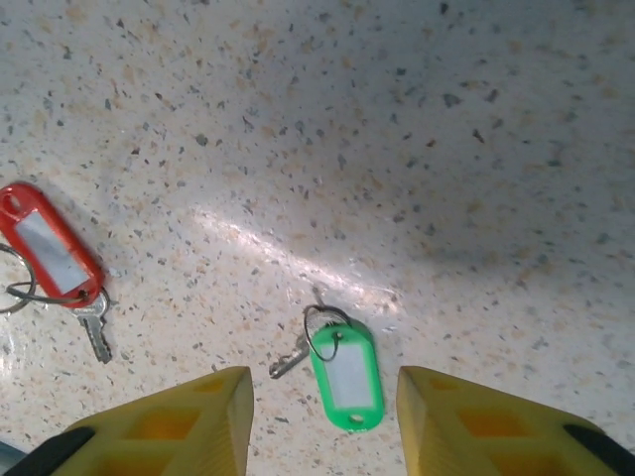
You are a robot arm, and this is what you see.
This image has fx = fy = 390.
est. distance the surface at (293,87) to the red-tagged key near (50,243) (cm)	10.7
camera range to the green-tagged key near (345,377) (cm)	13.8
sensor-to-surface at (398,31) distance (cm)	9.6
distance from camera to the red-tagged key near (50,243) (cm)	14.0
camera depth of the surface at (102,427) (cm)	6.4
